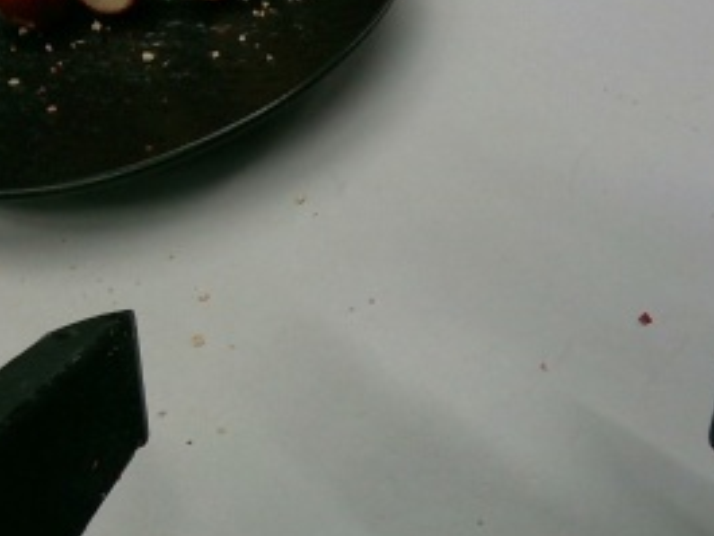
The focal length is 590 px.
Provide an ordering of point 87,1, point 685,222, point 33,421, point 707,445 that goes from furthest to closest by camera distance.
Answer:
1. point 87,1
2. point 685,222
3. point 707,445
4. point 33,421

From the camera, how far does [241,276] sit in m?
0.16

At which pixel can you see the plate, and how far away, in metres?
(114,111), 0.190 metres

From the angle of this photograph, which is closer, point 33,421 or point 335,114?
point 33,421

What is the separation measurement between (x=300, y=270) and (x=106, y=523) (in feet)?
0.24

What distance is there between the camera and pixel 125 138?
0.17 m

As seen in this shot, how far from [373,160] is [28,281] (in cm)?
10.5

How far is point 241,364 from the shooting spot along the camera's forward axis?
14.1 centimetres

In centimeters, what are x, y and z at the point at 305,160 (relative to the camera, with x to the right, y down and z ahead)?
(-1.5, -3.3, 18.0)

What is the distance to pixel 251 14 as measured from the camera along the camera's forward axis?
215 mm

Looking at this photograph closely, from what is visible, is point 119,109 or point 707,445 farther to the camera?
point 119,109

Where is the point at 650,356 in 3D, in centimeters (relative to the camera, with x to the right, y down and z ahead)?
(6.5, 2.0, 12.6)

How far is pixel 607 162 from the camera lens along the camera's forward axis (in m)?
0.16

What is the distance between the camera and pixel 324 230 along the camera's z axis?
0.16m

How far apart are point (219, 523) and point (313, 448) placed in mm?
24

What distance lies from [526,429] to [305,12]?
158 mm

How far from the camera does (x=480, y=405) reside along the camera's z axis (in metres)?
0.13

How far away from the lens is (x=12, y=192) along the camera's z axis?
157 millimetres
